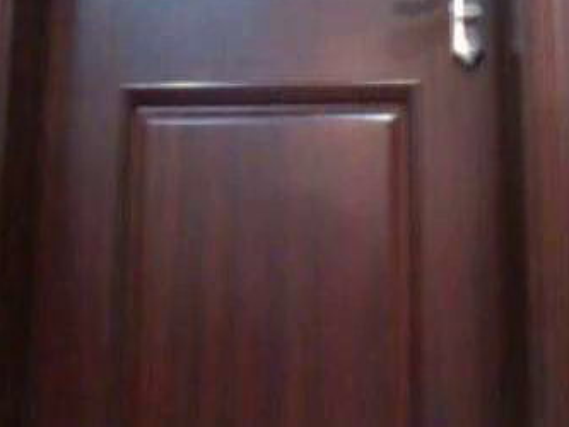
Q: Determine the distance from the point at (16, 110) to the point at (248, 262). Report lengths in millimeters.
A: approx. 356 millimeters
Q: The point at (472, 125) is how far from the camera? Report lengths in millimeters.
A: approx. 810 millimeters
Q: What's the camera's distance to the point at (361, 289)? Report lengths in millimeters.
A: approx. 782 millimeters
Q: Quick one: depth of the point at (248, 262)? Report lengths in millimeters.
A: approx. 802 millimeters
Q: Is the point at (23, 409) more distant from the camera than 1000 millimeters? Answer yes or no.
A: no
